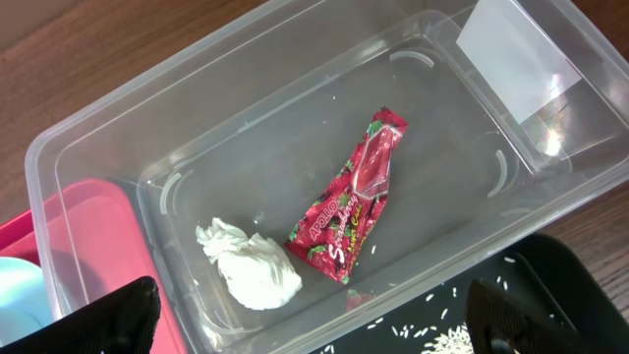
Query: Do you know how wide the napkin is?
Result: ~44 mm
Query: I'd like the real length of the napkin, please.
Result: ~75 mm
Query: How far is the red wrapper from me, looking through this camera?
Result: ~245 mm
